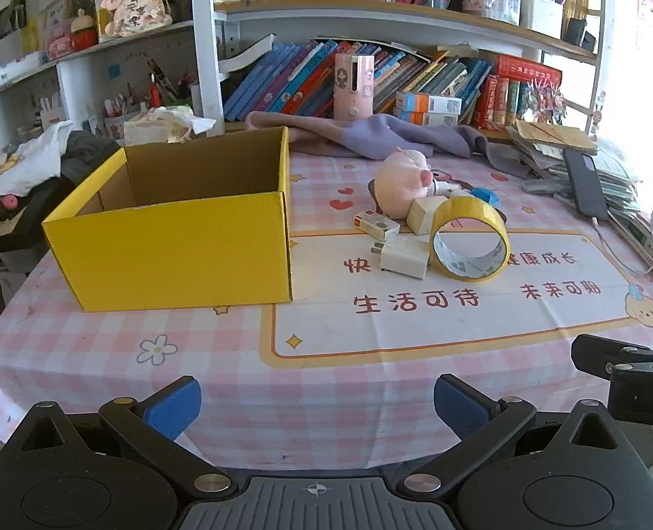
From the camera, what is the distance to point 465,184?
59.9cm

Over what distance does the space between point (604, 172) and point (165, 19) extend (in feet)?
3.12

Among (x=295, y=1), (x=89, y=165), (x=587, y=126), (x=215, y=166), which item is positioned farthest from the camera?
(x=587, y=126)

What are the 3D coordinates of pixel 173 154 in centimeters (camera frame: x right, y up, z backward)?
(-20.8, 15.4, -44.4)

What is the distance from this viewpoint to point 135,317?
0.33 meters

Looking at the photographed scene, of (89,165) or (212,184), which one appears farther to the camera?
(89,165)

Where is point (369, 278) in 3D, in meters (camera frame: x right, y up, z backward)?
(0.046, -0.014, -0.381)

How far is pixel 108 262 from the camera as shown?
0.29m

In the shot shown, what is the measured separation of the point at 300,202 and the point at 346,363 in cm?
29.6

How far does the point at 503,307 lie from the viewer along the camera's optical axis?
344 mm

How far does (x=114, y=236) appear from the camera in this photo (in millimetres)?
279

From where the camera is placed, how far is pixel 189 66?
2.741 feet

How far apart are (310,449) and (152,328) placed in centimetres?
20.2

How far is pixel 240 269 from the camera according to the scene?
0.32m

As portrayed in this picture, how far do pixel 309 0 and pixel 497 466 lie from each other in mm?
797

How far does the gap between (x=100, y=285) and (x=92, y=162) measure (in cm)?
50.5

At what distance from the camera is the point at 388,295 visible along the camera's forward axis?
360mm

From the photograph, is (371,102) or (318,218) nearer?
(318,218)

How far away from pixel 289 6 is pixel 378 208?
1.601 feet

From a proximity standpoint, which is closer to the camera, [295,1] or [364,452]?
[364,452]

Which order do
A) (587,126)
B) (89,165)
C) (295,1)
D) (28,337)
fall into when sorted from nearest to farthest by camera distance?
(28,337) < (295,1) < (89,165) < (587,126)

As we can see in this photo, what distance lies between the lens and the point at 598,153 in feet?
1.95

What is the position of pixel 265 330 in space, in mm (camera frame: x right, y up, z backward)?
(-55, -59, -318)
